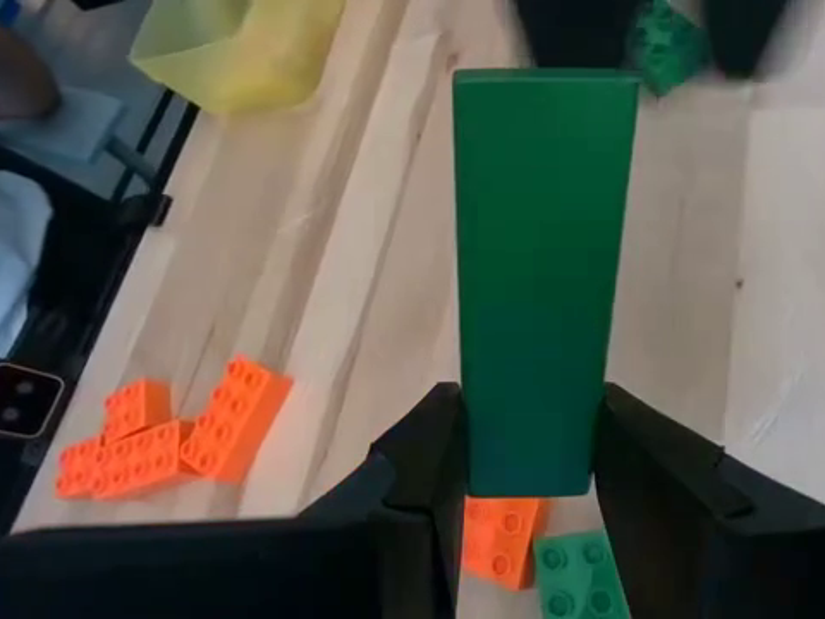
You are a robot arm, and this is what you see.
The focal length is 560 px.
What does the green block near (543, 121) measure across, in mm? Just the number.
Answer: 23
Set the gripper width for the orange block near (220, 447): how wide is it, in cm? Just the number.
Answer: 3.5
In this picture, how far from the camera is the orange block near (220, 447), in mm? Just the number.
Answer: 294
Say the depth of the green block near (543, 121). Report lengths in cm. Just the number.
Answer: 7.1
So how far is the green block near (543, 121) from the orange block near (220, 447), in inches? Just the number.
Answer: 11.1
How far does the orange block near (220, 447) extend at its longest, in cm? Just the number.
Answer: 6.2
